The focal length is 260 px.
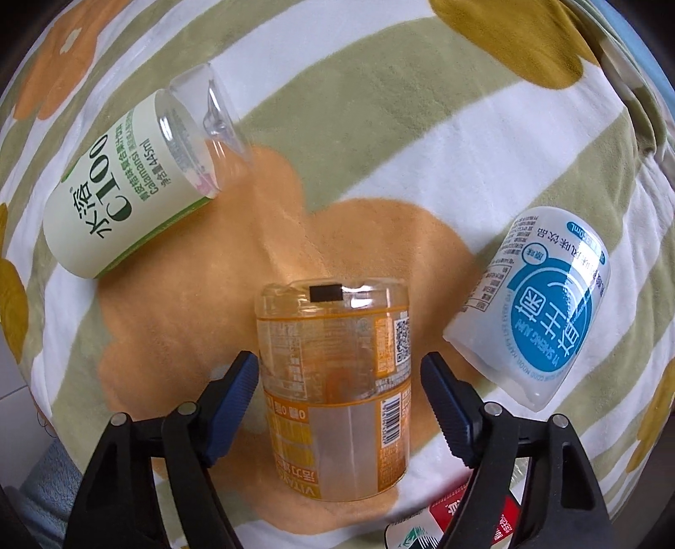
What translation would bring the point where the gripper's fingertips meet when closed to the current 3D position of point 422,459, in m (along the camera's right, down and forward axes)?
(0.052, 0.069, 0.000)

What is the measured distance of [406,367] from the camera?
0.309 feet

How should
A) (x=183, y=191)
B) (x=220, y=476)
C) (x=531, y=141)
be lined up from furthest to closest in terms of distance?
(x=220, y=476), (x=531, y=141), (x=183, y=191)

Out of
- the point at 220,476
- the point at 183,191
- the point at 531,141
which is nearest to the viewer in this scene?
the point at 183,191

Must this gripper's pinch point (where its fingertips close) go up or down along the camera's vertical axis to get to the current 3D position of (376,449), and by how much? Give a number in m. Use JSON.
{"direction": "down", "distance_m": 0.024}

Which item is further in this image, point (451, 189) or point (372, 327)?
point (451, 189)

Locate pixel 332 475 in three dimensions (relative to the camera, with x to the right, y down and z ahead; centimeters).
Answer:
(-0.2, 7.2, 8.1)

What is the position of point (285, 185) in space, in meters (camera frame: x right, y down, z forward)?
(-0.025, -0.050, 0.117)

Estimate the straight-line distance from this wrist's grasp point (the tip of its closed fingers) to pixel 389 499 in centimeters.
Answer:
11.5

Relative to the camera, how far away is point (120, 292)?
123mm

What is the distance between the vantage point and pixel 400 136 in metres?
0.111

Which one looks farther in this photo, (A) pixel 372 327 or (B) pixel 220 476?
(B) pixel 220 476

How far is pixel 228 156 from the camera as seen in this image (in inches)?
4.36

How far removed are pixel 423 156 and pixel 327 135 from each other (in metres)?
0.049

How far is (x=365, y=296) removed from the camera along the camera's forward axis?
0.277ft

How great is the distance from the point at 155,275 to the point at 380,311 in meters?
0.124

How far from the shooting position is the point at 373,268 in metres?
0.121

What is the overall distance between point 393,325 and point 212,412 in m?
0.069

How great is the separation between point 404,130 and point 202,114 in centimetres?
11.5

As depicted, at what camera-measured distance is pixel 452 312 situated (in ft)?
0.399

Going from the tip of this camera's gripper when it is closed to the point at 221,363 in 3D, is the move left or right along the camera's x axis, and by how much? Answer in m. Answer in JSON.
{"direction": "left", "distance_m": 0.064}

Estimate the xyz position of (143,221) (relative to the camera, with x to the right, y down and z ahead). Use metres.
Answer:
(-0.071, -0.025, 0.072)

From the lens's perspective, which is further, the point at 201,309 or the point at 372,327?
the point at 201,309

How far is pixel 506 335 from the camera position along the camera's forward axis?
0.082 metres

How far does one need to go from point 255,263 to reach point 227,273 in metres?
0.016

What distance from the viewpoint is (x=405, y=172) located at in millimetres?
114
